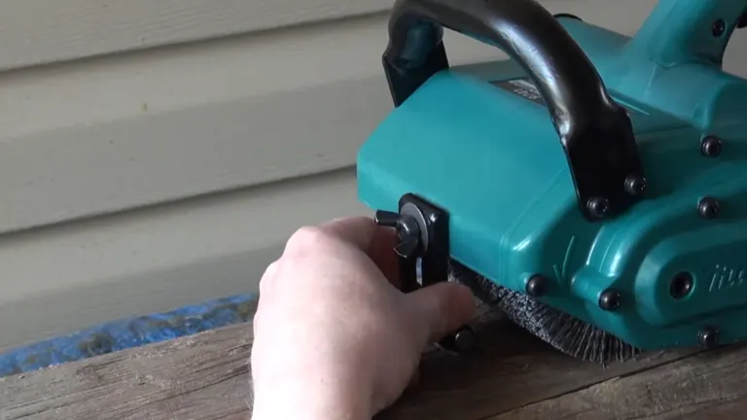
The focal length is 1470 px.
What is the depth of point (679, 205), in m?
0.756
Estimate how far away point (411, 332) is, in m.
0.775
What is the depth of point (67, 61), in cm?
107.0
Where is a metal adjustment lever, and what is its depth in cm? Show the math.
Pixel: (424, 252)
Edges: (403, 195), (459, 349)
Span in pixels = √((459 − 403)² + (349 − 195)²) = 164 px
Actual span ≈ 9.0 cm
Depth = focal length × actual span / span in pixels = 1470 × 9.0 / 164 = 80.7 cm
